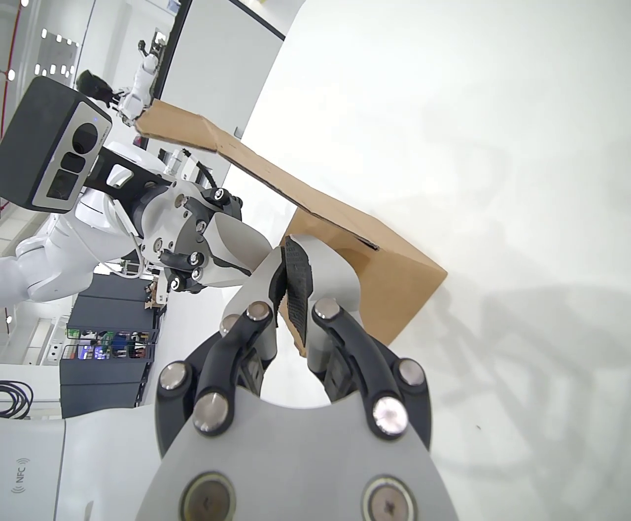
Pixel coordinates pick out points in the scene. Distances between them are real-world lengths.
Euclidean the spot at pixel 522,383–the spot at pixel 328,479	13 cm
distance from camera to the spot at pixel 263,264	11 cm
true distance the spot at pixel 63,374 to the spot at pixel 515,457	598 cm
